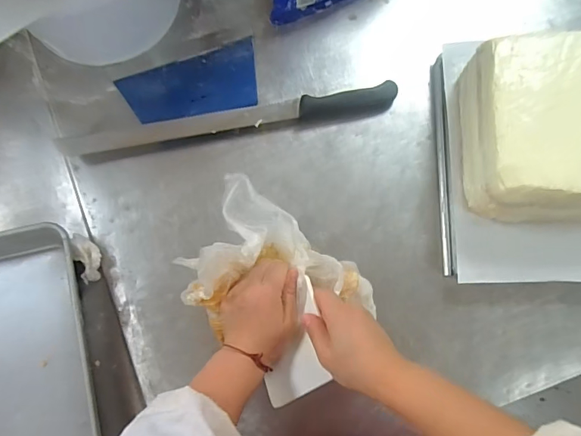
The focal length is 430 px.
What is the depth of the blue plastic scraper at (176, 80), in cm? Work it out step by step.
Endpoints: (117, 89), (253, 44)
Physical size ≈ 17.9 cm
Size in the image = sqrt((253 - 117)^2 + (89 - 44)^2) = 143 px
Distance = focal length * physical size / size in the image = 430 * 17.9 / 143 = 53.8 cm
